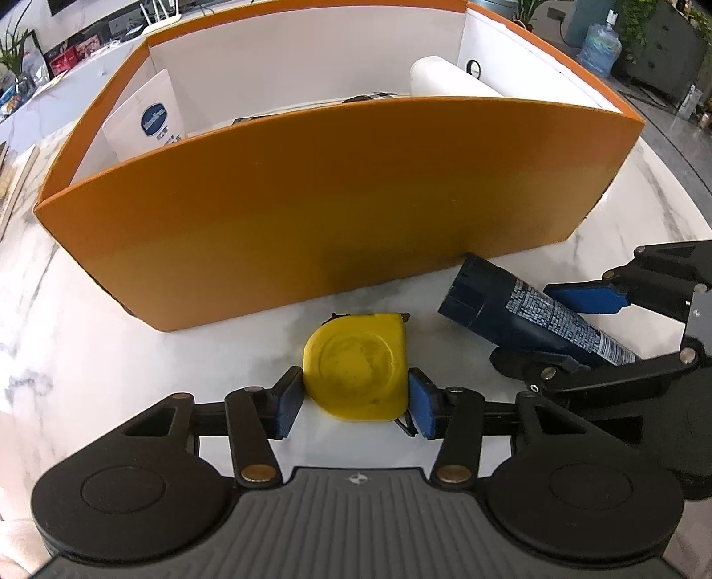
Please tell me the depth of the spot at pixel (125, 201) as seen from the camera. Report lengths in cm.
Estimated at 8.8 centimetres.
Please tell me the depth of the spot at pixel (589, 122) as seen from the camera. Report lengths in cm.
Estimated at 10.6 centimetres.
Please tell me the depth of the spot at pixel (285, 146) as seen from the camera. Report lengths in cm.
Estimated at 9.2 centimetres.
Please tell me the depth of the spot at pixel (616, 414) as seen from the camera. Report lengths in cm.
Estimated at 8.3 centimetres.
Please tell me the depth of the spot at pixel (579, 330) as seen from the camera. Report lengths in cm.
Estimated at 14.3 centimetres.
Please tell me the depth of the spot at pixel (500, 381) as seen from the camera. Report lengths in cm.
Estimated at 16.5 centimetres.
